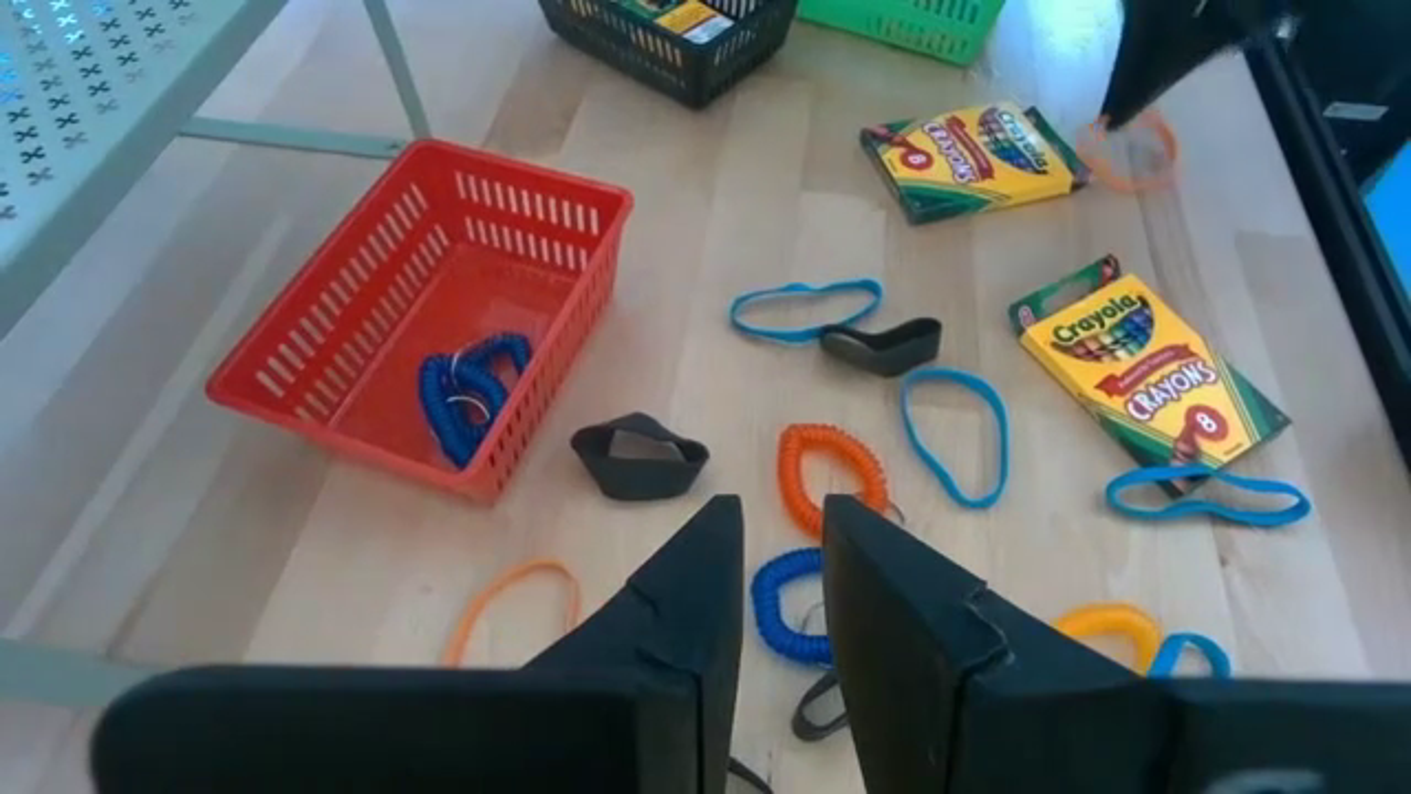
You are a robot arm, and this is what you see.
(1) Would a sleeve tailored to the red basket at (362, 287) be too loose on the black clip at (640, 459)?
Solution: yes
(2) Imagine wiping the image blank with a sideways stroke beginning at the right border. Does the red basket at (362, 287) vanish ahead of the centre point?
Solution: no
